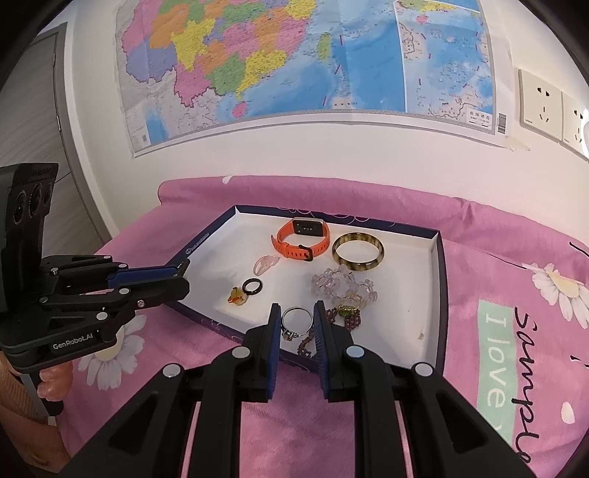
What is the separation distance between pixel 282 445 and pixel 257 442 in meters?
0.019

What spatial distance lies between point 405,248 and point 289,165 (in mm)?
240

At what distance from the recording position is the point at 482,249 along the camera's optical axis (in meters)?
0.241

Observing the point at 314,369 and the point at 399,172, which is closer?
the point at 314,369

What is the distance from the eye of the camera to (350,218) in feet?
0.902

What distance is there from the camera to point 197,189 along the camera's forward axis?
477 mm

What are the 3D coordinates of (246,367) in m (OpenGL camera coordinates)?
(-0.018, -0.042, -0.075)

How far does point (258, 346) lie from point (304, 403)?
96 millimetres

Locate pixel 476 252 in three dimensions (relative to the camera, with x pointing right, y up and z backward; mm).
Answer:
(235, 3, -225)

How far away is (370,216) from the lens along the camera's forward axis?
330 millimetres

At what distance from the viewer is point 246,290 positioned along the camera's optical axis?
0.772 feet

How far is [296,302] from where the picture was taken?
0.720ft

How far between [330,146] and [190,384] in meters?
0.346

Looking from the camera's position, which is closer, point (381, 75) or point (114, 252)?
point (381, 75)

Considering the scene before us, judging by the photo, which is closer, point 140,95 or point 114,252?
point 114,252

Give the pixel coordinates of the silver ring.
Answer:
[296, 319]

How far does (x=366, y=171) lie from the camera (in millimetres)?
319

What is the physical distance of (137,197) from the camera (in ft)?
2.357
